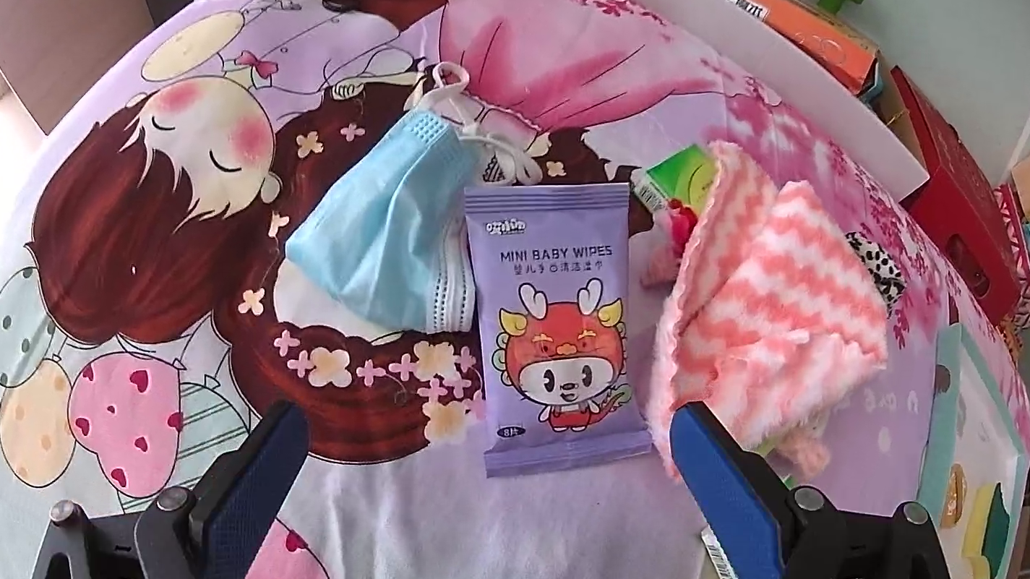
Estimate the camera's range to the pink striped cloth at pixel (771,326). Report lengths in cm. 15.0 centimeters.
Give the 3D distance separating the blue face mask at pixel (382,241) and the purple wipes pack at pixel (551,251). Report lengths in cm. 6.0 centimeters.
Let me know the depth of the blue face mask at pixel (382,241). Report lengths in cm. 15.1 centimeters.
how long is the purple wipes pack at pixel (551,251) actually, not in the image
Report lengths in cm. 10.5 centimeters.
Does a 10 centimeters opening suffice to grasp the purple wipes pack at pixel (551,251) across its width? Yes.
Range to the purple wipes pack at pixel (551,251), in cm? 15.8 centimeters.
